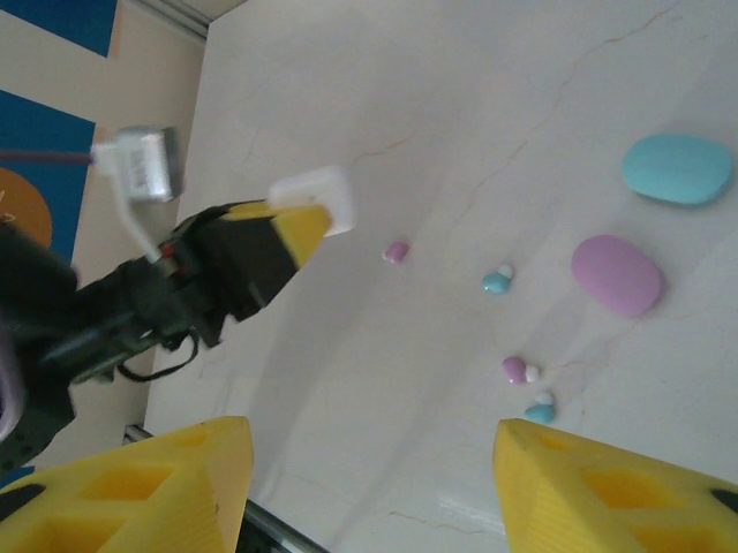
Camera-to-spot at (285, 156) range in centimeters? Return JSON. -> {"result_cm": 59}
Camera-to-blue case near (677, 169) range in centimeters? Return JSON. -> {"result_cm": 28}
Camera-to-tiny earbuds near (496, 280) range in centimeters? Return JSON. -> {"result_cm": 36}
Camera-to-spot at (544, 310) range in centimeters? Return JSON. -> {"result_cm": 34}
